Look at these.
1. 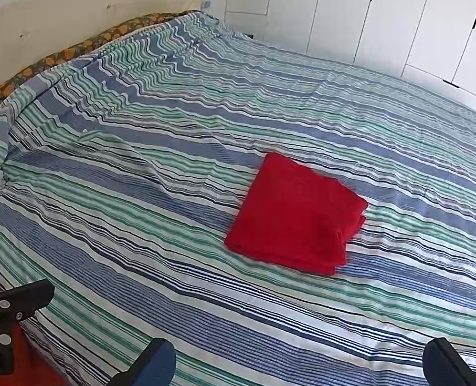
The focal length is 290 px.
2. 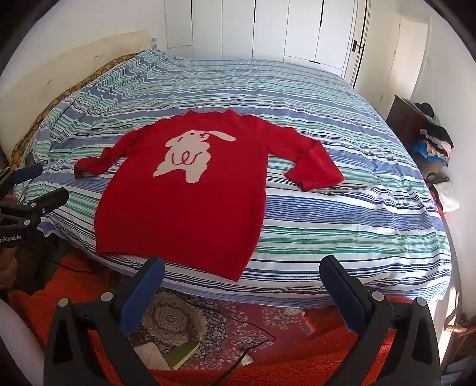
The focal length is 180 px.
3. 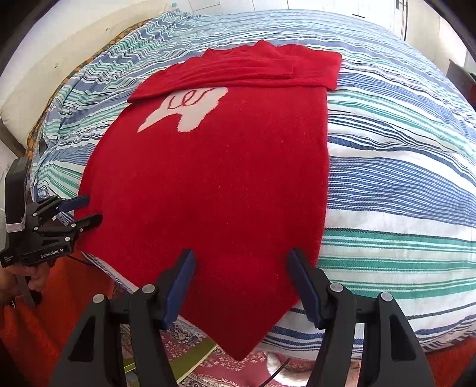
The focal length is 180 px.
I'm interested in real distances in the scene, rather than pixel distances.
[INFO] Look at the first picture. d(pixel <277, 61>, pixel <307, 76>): 21.8 cm
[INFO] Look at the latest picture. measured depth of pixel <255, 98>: 18.1 cm
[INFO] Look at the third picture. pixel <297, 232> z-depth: 11.0 cm
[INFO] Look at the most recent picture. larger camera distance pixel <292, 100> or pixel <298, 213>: pixel <292, 100>
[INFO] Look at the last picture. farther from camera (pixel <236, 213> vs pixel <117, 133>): pixel <117, 133>
